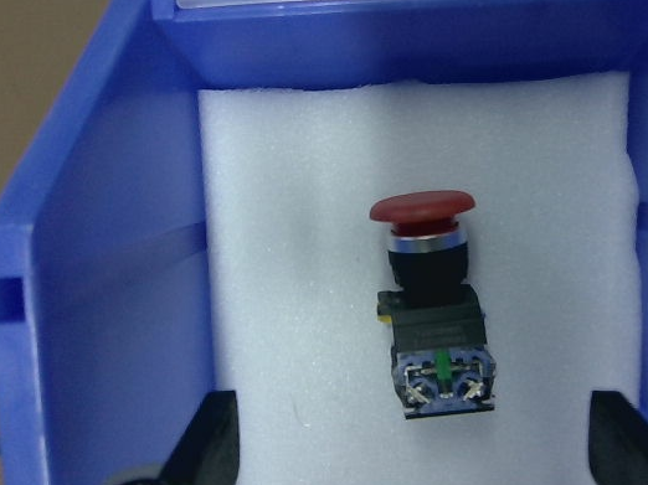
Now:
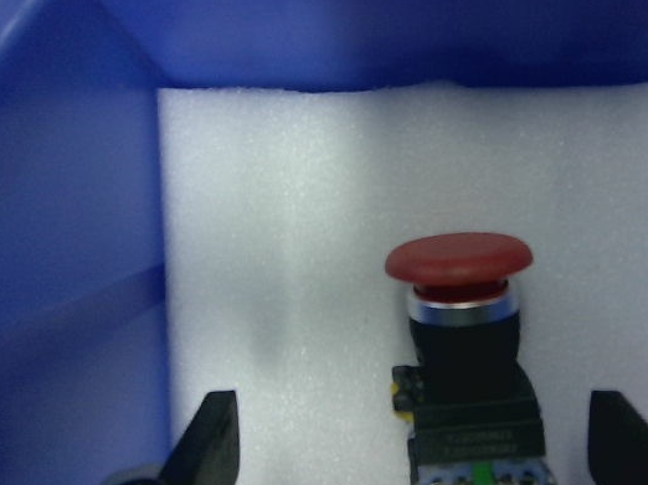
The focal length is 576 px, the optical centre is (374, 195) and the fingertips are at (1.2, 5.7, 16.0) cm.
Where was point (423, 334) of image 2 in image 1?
[397, 260]
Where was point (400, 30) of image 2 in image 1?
[376, 45]
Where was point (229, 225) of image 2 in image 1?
[253, 190]
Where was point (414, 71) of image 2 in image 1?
[388, 73]
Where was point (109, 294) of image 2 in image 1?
[165, 240]
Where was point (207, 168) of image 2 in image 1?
[236, 148]
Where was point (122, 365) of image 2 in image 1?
[179, 290]
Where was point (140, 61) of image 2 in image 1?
[187, 71]
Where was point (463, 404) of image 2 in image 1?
[427, 309]
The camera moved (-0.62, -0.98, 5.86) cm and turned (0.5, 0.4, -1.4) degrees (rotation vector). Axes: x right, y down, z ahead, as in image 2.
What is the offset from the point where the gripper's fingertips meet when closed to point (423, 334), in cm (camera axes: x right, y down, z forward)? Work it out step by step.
Match in image 1: (397, 260)
Lens distortion: small
Without the rotation = (397, 260) rotated by (-0.5, -0.4, 1.4) degrees = (391, 266)
Parallax in y = 266 - 334 = -68 px
Pixels from centre = 266 - 195 = 71 px
Depth = (focal length × move down - pixels from centre × move ahead) / parallax = (576 × (-0.98) - 71 × 5.86) / (-68) = (-564.48 - 416.06) / (-68) = -980.54 / (-68) = 14.4 cm
Right of the camera = (x - centre x) × depth / focal length = (423 - 374) × 14.4 / 576 = 1.2 cm
Down from the camera = (y - centre y) × depth / focal length = (334 - 195) × 14.4 / 576 = 3.5 cm
From the fingertips = (right, down, depth) - fingertips = (1.2, 3.5, 14.4) - (1.2, 5.7, 16.0) = (0.0, -2.2, -1.6) cm
Between the fingers? no
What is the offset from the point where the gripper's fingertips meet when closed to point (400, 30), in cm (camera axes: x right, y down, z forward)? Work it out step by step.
Match in image 1: (376, 45)
Lens distortion: small
Without the rotation = (376, 45) rotated by (-0.5, -0.4, 1.4) degrees = (376, 50)
Parallax in x = 376 - 400 = -24 px
Pixels from centre = 376 - 374 = 2 px
Depth = (focal length × move right - pixels from centre × move ahead) / parallax = (576 × (-0.62) - 2 × 5.86) / (-24) = (-357.12 - 11.72) / (-24) = -368.84 / (-24) = 15.4 cm
Right of the camera = (x - centre x) × depth / focal length = (400 - 374) × 15.4 / 576 = 0.7 cm
Down from the camera = (y - centre y) × depth / focal length = (30 - 195) × 15.4 / 576 = -4.4 cm
From the fingertips = (right, down, depth) - fingertips = (0.7, -4.4, 15.4) - (1.2, 5.7, 16.0) = (-0.5, -10.1, -0.6) cm
Between the fingers? no
